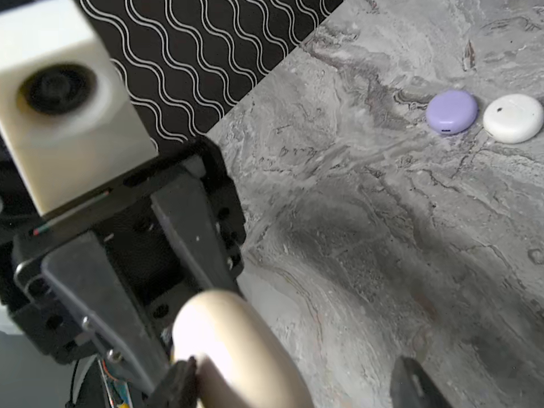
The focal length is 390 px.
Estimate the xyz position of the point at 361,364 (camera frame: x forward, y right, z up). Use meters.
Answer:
(0.309, 0.071, -0.116)

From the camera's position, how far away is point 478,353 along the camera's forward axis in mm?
271

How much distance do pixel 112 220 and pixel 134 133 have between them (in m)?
0.033

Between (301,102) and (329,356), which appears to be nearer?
(329,356)

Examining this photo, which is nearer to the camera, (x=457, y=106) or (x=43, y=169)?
(x=43, y=169)

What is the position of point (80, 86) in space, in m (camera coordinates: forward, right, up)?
(0.116, -0.057, 0.033)

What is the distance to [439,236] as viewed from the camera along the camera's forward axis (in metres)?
0.328

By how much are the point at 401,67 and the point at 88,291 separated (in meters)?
0.445

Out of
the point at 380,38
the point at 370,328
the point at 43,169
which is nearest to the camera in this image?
the point at 43,169

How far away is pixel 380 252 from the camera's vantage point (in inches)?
13.80

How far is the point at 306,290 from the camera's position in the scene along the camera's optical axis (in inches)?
14.58

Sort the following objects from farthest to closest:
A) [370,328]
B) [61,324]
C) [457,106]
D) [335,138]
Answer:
1. [335,138]
2. [457,106]
3. [370,328]
4. [61,324]

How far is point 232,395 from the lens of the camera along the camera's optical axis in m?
0.095

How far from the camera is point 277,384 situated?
95mm

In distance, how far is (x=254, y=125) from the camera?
1.856ft

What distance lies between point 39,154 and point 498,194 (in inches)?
13.01

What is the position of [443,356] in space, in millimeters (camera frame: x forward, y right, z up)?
(282, 125, -102)

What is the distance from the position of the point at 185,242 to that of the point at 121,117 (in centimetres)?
5.0

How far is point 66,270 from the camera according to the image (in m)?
0.140

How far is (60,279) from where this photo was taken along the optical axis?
13.9cm

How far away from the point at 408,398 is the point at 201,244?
8.5 cm

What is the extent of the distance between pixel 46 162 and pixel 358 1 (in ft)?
1.982

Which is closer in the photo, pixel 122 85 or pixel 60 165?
pixel 122 85
